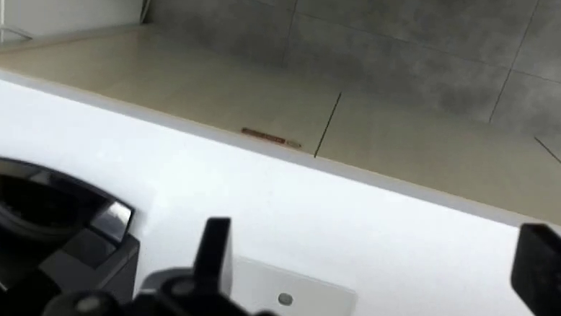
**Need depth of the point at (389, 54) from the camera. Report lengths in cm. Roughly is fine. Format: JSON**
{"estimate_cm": 148}

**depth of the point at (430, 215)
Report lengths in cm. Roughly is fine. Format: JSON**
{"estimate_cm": 68}

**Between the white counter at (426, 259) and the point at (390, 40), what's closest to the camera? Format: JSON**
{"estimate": "white counter at (426, 259)"}

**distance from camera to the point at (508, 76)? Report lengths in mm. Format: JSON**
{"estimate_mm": 1457}

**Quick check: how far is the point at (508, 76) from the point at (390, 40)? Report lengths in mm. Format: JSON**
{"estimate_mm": 333}

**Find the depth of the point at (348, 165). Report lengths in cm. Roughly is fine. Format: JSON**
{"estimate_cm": 71}

